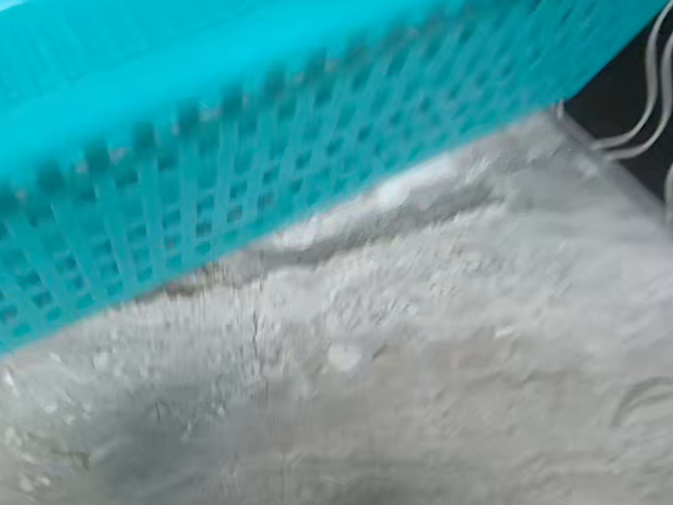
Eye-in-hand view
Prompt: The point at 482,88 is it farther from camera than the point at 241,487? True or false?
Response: true

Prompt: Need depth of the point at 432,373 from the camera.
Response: approximately 185 millimetres

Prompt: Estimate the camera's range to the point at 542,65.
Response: approximately 204 millimetres

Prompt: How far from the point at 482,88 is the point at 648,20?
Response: approximately 73 millimetres

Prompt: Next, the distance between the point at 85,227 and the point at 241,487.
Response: approximately 85 millimetres

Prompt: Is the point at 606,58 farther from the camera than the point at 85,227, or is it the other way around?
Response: the point at 606,58

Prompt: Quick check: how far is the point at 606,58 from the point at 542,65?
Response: approximately 43 millimetres

